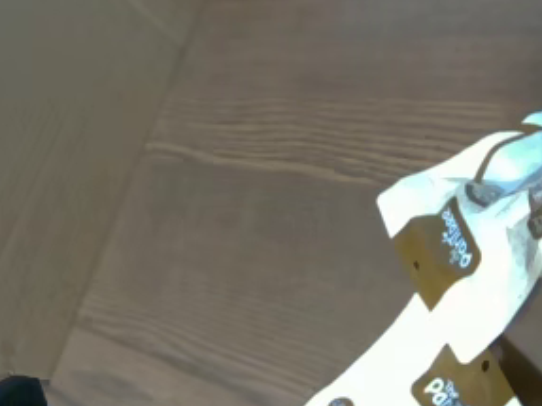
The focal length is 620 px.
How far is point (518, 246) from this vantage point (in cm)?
37.7

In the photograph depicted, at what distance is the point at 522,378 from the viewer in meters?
0.387

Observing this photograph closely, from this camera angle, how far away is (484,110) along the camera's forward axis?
1.556 ft

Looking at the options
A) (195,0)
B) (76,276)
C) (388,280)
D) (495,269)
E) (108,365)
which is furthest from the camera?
(195,0)

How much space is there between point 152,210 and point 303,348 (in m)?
0.240

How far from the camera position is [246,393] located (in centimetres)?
50.1

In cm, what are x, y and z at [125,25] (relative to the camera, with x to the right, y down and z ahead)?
(-14.9, -18.5, 65.6)

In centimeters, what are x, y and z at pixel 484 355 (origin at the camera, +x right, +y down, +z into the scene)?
(13.9, 10.0, 38.7)

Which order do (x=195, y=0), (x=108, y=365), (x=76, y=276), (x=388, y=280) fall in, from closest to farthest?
(x=388, y=280), (x=108, y=365), (x=76, y=276), (x=195, y=0)

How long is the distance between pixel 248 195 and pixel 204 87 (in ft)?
0.519

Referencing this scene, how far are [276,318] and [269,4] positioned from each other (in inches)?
13.65

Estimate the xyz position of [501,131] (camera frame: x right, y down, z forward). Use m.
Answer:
(0.179, -0.056, 0.459)

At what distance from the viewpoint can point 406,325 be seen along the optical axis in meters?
0.440

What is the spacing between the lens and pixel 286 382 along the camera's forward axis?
484mm

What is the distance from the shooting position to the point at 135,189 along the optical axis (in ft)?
2.200

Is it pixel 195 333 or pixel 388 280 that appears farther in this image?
pixel 195 333

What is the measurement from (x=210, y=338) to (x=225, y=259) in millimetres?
71

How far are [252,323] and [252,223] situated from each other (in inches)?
3.64

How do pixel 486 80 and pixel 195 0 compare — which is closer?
pixel 486 80

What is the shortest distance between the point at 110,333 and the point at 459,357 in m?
0.349

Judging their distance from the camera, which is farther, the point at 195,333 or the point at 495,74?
the point at 195,333

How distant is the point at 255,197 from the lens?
57.3 centimetres

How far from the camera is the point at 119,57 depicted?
654 millimetres
